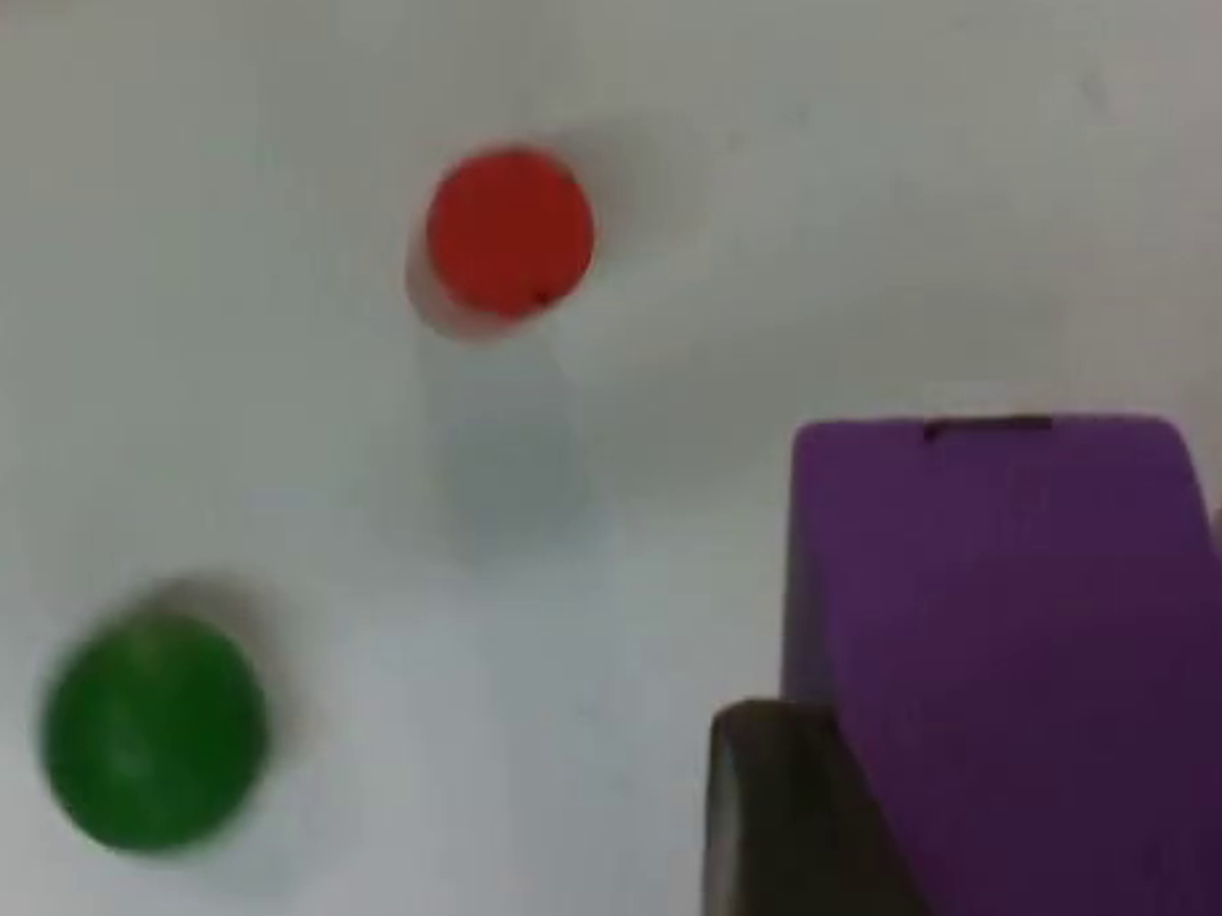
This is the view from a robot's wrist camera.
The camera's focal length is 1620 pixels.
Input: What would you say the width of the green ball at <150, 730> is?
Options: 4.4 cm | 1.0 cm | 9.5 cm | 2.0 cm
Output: 4.4 cm
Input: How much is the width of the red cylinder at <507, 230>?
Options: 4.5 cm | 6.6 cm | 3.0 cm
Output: 3.0 cm
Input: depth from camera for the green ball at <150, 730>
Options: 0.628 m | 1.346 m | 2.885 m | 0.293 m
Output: 0.293 m
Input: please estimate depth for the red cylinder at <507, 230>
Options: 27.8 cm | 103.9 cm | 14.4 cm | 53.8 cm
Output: 27.8 cm
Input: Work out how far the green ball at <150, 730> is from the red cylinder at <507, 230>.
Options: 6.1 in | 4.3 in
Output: 4.3 in
